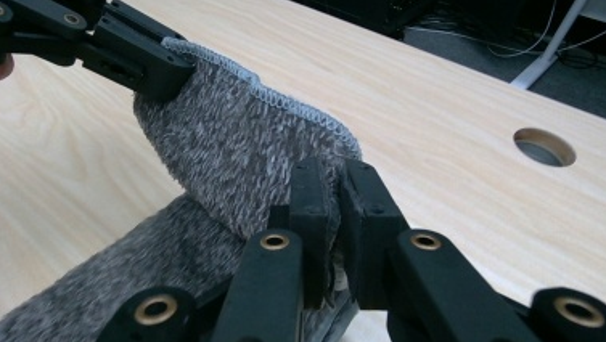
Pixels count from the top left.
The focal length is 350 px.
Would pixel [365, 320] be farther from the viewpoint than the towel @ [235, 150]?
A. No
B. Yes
B
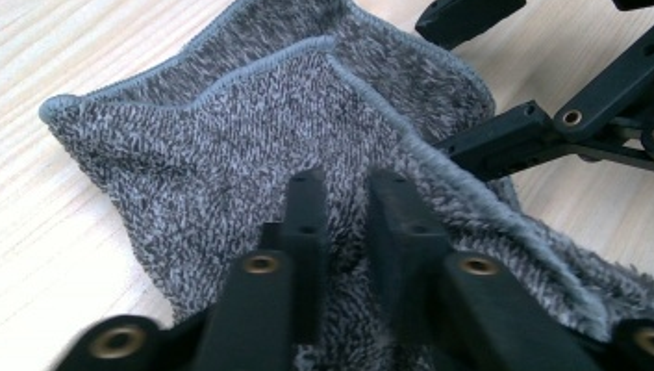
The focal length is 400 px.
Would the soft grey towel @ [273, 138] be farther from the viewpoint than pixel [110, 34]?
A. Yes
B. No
B
